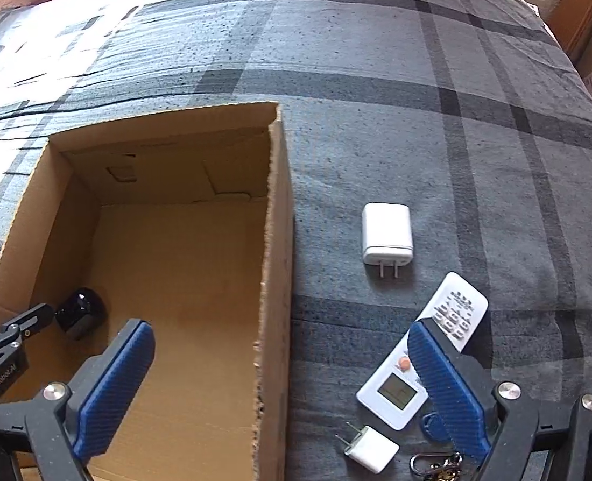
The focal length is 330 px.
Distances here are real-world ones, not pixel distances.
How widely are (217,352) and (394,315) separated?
5.86 inches

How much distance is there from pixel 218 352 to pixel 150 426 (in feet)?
0.298

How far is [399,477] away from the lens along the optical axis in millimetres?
203

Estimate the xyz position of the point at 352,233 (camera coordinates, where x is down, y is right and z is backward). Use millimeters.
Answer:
(-6, 52, -301)

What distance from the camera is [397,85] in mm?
388

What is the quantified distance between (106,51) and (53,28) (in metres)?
0.348

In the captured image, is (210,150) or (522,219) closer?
(210,150)

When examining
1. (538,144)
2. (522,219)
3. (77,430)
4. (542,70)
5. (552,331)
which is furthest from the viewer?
(542,70)

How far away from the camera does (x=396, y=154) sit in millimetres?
338

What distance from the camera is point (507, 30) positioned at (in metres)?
0.472

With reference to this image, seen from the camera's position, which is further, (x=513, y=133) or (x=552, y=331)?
(x=513, y=133)

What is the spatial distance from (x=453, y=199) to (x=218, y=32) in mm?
452

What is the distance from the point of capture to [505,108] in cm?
37.2

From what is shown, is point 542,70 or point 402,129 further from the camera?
point 542,70

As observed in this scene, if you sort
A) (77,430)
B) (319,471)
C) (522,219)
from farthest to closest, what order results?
(522,219), (319,471), (77,430)

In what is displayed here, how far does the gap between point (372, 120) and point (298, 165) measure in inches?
4.40

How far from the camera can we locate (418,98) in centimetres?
37.8

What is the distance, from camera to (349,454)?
7.97 inches

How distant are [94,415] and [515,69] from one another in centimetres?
64.9

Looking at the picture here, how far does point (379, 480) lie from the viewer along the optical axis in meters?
0.203

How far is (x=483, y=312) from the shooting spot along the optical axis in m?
0.246

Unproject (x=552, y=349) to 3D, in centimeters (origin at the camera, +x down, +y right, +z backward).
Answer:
(10.5, 24.3, -23.2)

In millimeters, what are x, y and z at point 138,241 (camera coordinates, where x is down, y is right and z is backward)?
(2, -153, -298)
